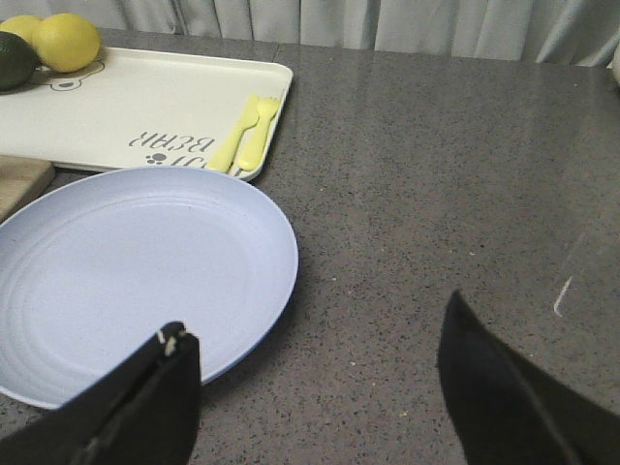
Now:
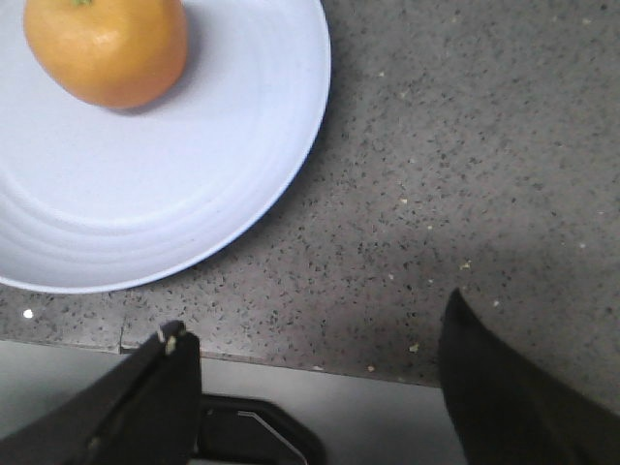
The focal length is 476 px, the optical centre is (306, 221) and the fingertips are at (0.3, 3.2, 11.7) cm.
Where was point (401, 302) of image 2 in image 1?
[353, 444]
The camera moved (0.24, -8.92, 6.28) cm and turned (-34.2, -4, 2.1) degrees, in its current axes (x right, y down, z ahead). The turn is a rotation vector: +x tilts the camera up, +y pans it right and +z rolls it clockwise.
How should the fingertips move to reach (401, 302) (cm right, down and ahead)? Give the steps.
In image 1: (353, 444)
Lens distortion: small
With the camera's turn undone = (353, 444) rotated by (34.2, 4, -2.1) degrees = (385, 143)
Parallax in y = 143 - 302 = -159 px
Pixels from centre = 143 - 221 = -78 px
Depth = (focal length * move down - pixels from centre * move ahead) / parallax = (476 * (-8.92) - (-78) * 6.28) / (-159) = (-4245.92 - (-489.84)) / (-159) = -3756.08 / (-159) = 23.6 cm
Right of the camera = (x - centre x) * depth / focal length = (401 - 306) * 23.6 / 476 = 4.7 cm
Down from the camera = (y - centre y) * depth / focal length = (302 - 221) * 23.6 / 476 = 4.0 cm
From the fingertips = (right, down, depth) - fingertips = (4.7, 4.0, 23.6) - (0.3, 3.2, 11.7) = (4.4, 0.8, 11.9) cm
Would the fingertips close on that exact spot? no
